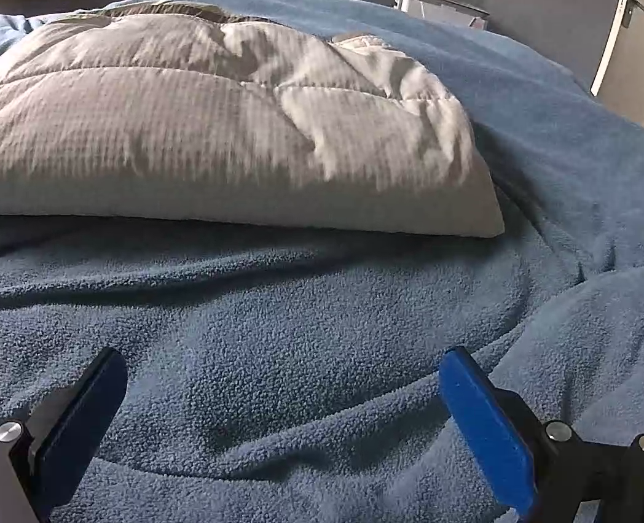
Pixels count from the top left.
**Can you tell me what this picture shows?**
A gripper with two blue-padded fingers is held over a fuzzy blue blanket, with a thick, pale quilted item lying on top of it.

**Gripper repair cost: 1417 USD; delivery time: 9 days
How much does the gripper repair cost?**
The gripper repair costs 1417 USD.

**If you measured straight from point x=537, y=162 to point x=301, y=206 with a ruler, what would you get? Give it in inches. Roughly is fine.**
11

**For the log: distance between the thick beige quilted cover at pixel x=189, y=130 and the wrinkled blue fleece blanket at pixel x=287, y=326? Give it in inches. Roughly is fine.**
5

**what depth is point x=537, y=162 at
Give it in inches. Roughly is fine.**
14

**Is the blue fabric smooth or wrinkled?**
It is wrinkled, with several creases running across it.

